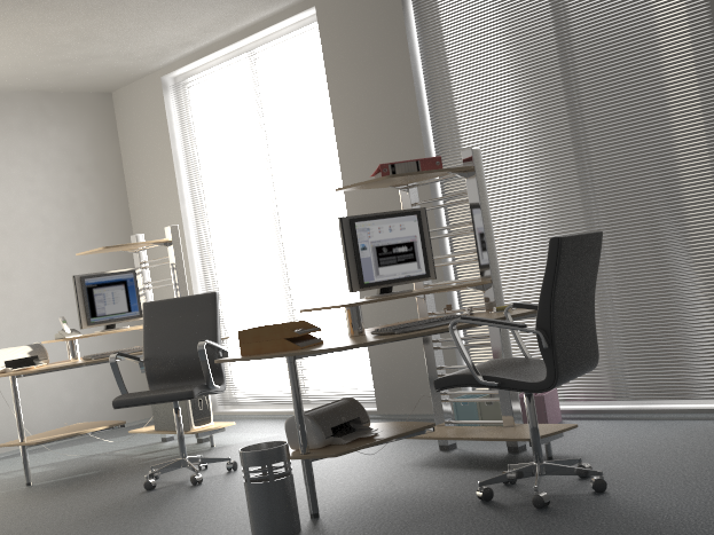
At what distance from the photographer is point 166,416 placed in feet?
23.1

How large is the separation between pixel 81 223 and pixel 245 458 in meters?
5.16

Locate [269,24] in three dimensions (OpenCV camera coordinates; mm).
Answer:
(-645, -1796, 7499)

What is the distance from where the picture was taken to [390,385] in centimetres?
700

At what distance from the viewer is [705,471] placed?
167 inches

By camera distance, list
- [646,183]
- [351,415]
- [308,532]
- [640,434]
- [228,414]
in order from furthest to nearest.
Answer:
[228,414], [646,183], [640,434], [351,415], [308,532]

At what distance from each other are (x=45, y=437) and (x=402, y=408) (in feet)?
7.79

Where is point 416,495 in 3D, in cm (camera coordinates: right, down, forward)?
(27, 102, 456)

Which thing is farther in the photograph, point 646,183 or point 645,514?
point 646,183

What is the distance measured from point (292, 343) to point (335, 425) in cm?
44

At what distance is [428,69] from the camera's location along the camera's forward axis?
6546 mm

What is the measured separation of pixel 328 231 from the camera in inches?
297

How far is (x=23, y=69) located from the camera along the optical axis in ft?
25.7

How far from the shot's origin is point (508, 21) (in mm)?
6078

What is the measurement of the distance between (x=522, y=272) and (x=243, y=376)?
314 centimetres

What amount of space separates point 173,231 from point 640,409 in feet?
11.2

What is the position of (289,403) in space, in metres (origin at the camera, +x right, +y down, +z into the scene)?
(-0.53, 1.06, 7.90)

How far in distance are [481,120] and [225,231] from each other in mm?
2771

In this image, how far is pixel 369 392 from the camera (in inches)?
291

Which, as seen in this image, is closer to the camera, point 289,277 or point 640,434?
point 640,434

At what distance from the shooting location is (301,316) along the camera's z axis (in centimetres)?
769

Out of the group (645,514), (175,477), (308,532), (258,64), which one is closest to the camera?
(645,514)

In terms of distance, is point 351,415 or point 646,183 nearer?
point 351,415
